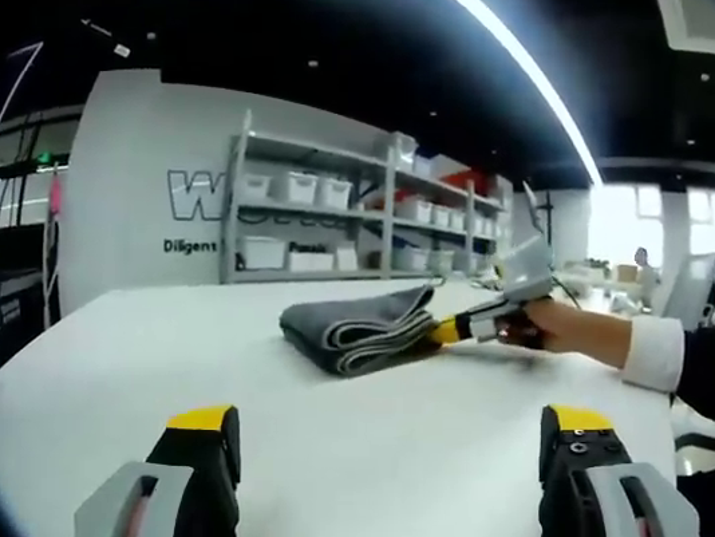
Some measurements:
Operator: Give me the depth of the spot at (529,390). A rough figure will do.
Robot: 23 cm
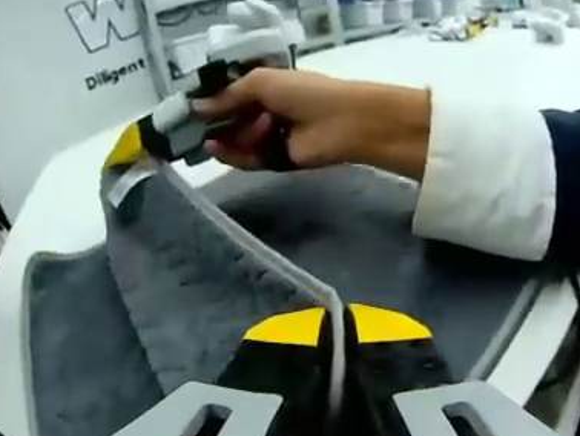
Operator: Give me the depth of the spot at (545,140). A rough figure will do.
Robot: 14 cm
